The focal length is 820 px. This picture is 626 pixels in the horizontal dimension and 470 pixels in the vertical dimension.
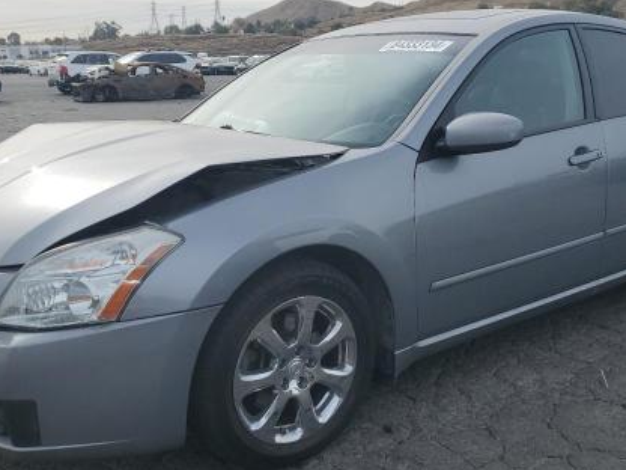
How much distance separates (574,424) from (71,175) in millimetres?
2176

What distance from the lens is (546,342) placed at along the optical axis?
4122 millimetres

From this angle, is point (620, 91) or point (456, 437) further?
point (620, 91)

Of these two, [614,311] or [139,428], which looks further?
[614,311]

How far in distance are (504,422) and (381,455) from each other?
58 cm

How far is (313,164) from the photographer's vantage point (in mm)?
3033

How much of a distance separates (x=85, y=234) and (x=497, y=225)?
1.70 m

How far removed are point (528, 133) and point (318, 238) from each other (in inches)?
51.5

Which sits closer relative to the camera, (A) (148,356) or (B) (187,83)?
(A) (148,356)

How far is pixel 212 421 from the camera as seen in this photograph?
2.71 m

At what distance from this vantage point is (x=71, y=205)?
2.73 meters

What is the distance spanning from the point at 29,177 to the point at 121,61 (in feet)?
101

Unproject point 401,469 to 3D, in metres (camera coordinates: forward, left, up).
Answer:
(2.94, -0.32, -0.85)

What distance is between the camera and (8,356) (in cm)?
243

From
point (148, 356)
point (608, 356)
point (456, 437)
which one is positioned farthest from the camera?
point (608, 356)

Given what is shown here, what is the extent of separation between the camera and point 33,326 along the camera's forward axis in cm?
248

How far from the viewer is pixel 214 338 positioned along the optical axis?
266 cm

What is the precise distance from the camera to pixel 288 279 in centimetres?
281

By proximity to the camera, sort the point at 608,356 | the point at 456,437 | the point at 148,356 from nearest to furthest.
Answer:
the point at 148,356 → the point at 456,437 → the point at 608,356

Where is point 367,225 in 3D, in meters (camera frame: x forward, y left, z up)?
(3.02, -0.20, 0.04)

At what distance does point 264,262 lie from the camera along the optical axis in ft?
9.00

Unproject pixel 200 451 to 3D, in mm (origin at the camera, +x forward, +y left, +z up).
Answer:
(3055, 422, -812)

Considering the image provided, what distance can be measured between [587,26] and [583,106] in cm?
49
